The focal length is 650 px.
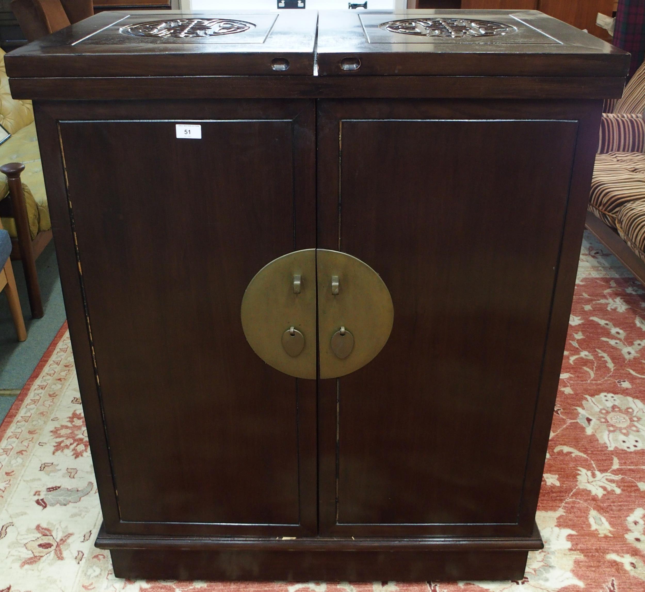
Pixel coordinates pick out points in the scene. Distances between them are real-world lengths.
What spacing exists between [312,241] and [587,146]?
1.54 feet

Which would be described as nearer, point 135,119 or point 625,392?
point 135,119

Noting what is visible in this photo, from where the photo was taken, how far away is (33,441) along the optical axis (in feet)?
6.02

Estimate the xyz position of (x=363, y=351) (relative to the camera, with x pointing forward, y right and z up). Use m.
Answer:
(1.18, 0.08, -0.10)

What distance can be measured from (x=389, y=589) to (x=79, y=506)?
79 centimetres

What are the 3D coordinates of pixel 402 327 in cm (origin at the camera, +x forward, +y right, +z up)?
(117, 15, -6)

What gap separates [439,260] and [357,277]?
14cm

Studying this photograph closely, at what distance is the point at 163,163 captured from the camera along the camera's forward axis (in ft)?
3.44

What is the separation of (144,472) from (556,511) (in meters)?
0.99

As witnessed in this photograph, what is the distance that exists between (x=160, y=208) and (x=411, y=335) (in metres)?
0.49

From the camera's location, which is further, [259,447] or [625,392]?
[625,392]

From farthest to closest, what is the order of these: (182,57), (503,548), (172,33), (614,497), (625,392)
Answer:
1. (625,392)
2. (614,497)
3. (503,548)
4. (172,33)
5. (182,57)

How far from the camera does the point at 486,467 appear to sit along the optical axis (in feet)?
4.24

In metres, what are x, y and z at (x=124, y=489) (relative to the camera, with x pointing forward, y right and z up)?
(1.32, -0.41, -0.40)

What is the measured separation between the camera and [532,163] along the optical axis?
41.3 inches

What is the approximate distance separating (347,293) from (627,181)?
6.62ft

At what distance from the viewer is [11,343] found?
230 cm

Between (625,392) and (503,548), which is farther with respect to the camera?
(625,392)

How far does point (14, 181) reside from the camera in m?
2.19

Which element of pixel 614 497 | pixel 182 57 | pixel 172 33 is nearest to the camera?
pixel 182 57

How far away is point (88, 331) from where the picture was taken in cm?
118

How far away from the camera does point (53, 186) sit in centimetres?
107

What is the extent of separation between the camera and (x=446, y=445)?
4.17ft
